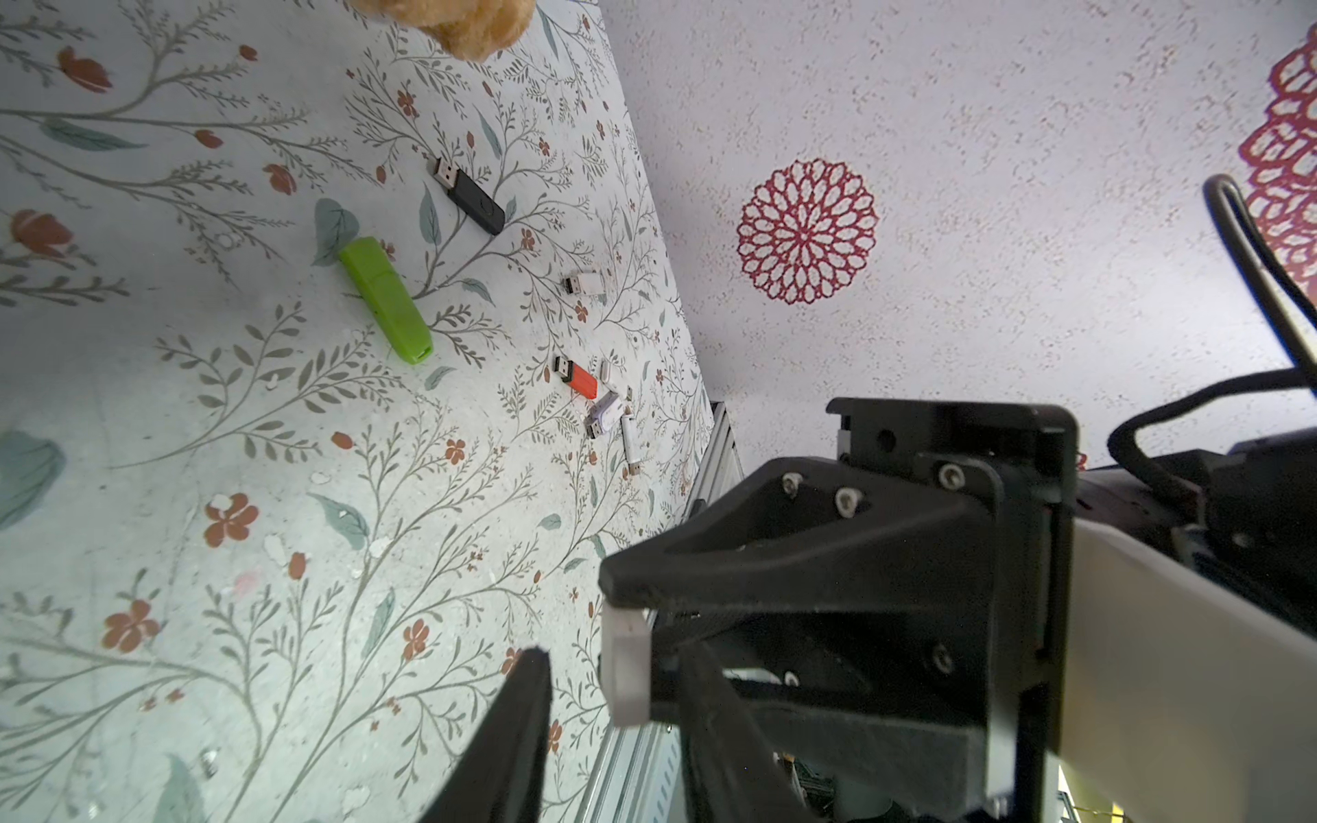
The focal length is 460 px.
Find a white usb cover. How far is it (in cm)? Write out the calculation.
Location: (633, 670)
Edges: (600, 664), (649, 665)
Apparent size = sqrt((649 - 600)^2 + (665 - 664)^2) = 49 px
Physical size: about 1.1 cm
Depth = focal length * physical size / apparent size = 460 * 1.1 / 49 = 10.3 cm
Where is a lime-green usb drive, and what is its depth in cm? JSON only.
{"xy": [368, 264], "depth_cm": 22.5}
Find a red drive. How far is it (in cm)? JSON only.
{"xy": [578, 378], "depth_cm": 37.6}
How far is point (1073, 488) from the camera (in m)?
0.101
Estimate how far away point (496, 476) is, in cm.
28.9
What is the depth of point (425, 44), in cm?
29.0
